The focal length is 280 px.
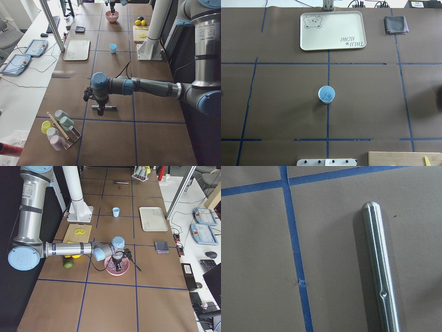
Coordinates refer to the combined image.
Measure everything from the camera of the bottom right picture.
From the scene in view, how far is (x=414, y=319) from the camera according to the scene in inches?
14.88

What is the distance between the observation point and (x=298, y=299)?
1.187 feet

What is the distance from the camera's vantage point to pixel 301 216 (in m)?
0.361

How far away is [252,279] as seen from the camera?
0.355 m

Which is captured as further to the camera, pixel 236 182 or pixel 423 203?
pixel 423 203

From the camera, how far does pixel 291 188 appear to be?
0.359 meters

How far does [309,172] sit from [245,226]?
0.110 meters

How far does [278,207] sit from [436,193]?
0.210m

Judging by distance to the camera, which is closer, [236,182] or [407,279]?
[236,182]

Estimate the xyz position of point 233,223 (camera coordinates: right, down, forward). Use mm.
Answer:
(-129, -33, 352)

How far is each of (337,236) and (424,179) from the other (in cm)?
13.7

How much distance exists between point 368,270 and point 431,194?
130mm

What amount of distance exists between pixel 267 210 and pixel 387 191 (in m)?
0.160

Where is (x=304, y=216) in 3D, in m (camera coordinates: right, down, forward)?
(-0.035, -0.043, 0.362)

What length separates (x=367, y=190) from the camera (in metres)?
0.370

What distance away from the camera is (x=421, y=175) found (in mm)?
377

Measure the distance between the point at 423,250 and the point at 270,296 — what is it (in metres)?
0.212

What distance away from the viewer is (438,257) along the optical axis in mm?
380

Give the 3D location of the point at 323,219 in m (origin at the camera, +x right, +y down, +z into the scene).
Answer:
(-0.011, -0.039, 0.364)

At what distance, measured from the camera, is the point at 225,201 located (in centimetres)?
35.1
